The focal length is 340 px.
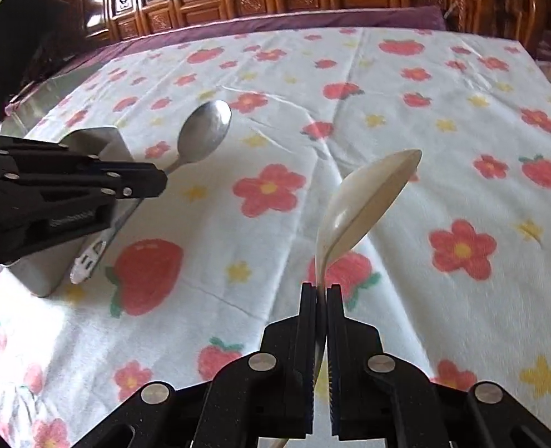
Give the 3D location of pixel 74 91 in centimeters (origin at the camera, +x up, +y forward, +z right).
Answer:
(32.1, 71.2, -52.0)

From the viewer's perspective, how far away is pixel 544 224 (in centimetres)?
22.6

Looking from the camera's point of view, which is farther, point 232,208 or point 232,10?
point 232,10

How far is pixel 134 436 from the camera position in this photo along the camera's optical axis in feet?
0.181

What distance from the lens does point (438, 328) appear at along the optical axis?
0.200m

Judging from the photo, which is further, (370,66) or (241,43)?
(241,43)

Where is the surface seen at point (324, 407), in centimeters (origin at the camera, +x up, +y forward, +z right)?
(-11.1, 18.4, 2.7)

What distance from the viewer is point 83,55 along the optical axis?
1.516m

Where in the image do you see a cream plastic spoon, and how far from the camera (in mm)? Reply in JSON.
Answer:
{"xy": [364, 197], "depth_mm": 122}

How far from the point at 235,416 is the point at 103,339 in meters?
0.233

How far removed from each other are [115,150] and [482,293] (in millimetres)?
383

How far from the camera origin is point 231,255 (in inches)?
10.94

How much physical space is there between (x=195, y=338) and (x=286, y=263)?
89mm

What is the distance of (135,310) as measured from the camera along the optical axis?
0.854 ft

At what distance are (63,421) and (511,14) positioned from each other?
113.6cm

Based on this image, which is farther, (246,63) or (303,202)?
(246,63)

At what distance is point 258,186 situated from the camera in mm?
327

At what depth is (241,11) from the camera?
4.005 ft
